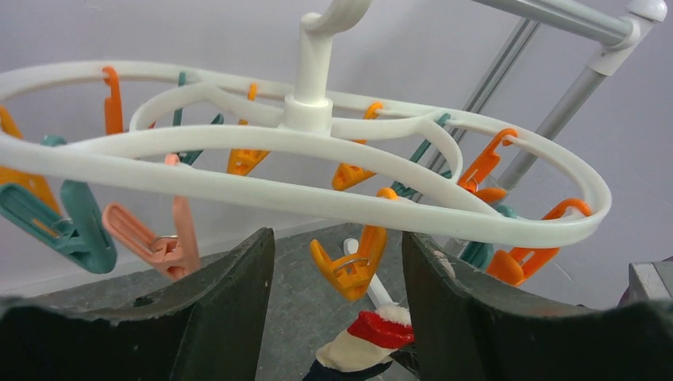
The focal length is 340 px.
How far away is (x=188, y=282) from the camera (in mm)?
89

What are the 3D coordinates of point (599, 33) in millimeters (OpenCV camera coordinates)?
(204, -125, 269)

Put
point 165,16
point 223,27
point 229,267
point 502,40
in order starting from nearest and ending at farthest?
point 229,267, point 165,16, point 223,27, point 502,40

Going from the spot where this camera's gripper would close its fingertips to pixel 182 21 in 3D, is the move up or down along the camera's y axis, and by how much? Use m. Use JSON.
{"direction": "up", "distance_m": 0.202}

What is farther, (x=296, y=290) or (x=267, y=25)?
(x=296, y=290)

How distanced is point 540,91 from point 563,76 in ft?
0.153

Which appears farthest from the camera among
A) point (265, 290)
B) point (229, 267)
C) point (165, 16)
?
point (165, 16)

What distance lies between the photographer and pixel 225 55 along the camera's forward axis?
41.9 centimetres

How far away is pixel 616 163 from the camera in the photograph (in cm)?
59.3

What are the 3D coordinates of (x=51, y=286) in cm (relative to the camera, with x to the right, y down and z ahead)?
(-41.9, 13.7, 49.1)

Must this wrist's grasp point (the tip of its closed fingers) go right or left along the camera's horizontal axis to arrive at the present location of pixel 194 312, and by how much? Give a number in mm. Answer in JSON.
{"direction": "left", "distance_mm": 27}

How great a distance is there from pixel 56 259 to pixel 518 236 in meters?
0.605

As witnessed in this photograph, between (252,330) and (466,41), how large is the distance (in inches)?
26.10

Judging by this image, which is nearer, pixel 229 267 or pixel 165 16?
pixel 229 267

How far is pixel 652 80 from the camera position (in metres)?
0.544

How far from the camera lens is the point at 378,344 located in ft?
0.728

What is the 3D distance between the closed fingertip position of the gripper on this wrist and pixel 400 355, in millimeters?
140

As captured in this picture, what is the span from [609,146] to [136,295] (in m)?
0.825

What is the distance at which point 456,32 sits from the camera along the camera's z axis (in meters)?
0.600

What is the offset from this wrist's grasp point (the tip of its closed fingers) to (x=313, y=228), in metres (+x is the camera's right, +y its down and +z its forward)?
(-0.061, 0.063, 0.604)

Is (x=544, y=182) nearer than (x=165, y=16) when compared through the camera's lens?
No

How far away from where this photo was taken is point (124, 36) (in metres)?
0.348

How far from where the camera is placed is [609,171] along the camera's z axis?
602 mm

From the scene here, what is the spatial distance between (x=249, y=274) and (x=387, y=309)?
147mm

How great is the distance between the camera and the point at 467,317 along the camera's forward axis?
7.0 cm

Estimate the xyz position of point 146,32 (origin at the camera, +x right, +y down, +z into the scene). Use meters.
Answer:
(-0.205, -0.166, 0.356)

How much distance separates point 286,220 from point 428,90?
0.390 meters
